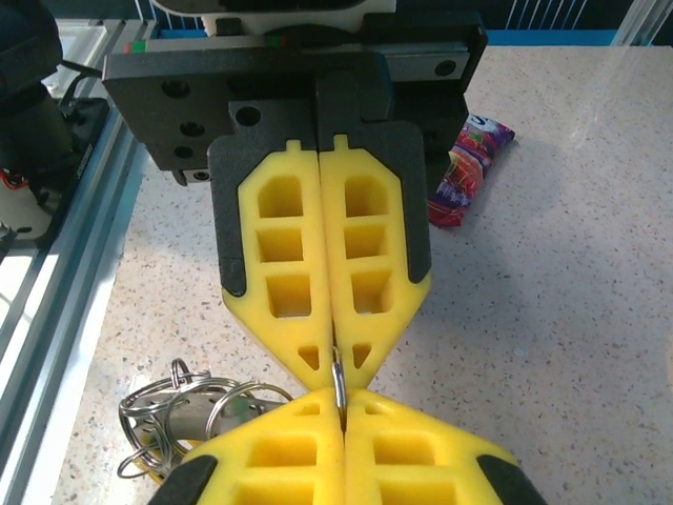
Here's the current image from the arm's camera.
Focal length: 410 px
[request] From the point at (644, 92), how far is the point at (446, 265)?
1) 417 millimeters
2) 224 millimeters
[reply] 1
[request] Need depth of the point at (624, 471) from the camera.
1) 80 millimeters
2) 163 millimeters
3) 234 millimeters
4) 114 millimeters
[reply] 3
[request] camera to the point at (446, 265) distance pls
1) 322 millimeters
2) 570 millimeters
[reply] 1
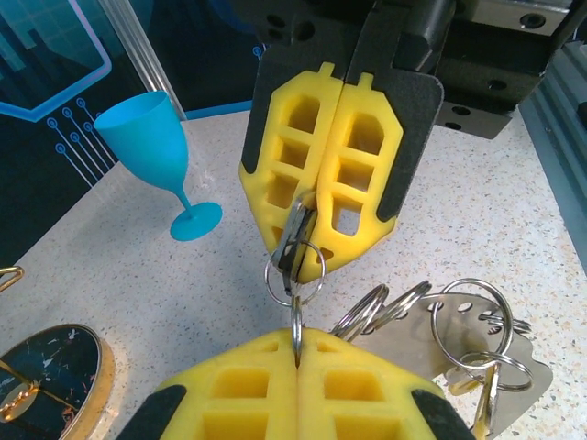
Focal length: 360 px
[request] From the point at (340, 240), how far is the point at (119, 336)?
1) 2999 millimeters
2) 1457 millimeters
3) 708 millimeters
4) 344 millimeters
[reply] 4
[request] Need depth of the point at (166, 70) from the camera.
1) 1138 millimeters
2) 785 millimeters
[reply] 2
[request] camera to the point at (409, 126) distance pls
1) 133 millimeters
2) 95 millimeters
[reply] 2
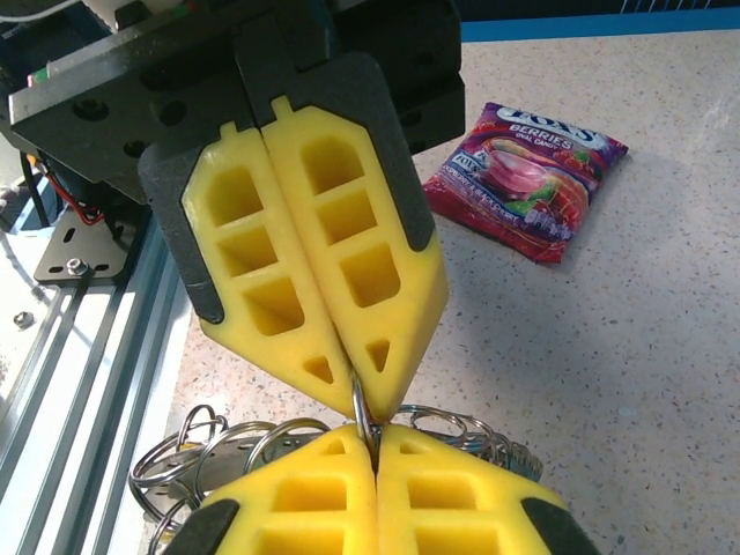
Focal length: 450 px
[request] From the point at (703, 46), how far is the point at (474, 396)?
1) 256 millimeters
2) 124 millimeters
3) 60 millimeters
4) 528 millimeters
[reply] 4
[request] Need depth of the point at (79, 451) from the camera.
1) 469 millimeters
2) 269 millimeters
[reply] 2
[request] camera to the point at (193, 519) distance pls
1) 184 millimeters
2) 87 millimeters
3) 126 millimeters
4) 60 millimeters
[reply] 4
